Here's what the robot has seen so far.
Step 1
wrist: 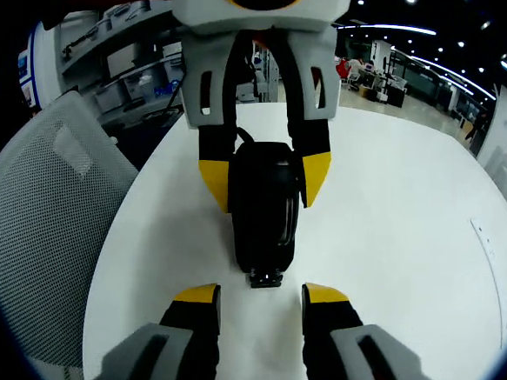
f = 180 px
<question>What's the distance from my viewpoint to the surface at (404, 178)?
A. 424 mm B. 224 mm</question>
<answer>B</answer>
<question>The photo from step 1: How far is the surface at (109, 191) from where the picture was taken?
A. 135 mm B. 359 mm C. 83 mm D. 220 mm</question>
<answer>D</answer>
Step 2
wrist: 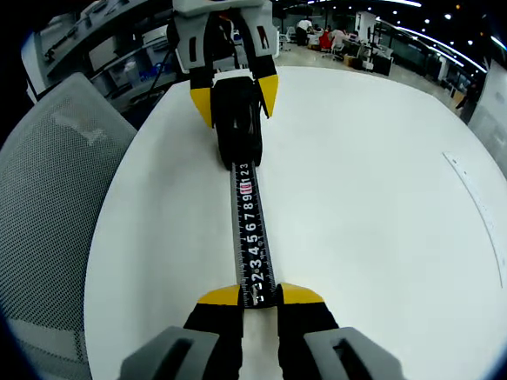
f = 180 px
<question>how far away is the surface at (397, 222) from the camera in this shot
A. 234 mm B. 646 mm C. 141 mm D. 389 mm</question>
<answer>C</answer>
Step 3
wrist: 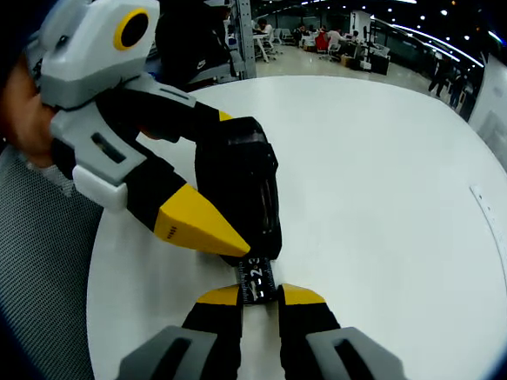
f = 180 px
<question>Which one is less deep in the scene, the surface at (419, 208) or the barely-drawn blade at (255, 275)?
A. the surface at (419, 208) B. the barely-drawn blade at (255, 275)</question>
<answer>B</answer>
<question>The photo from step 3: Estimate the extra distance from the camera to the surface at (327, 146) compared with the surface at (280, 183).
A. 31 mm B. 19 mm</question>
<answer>A</answer>
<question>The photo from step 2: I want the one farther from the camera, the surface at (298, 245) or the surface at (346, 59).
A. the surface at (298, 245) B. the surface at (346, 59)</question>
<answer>B</answer>
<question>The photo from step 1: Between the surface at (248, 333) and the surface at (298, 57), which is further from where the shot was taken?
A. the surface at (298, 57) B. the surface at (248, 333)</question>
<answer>B</answer>
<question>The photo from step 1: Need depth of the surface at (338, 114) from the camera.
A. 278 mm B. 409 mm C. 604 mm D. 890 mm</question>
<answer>B</answer>
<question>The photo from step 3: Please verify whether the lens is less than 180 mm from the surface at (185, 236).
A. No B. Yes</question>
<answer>B</answer>
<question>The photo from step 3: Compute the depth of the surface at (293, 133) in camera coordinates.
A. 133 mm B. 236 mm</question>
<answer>B</answer>
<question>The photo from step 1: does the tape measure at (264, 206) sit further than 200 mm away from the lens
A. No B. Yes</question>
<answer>A</answer>
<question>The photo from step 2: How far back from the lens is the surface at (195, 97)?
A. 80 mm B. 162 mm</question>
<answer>B</answer>
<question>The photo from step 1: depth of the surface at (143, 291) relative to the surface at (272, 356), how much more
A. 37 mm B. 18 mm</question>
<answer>A</answer>
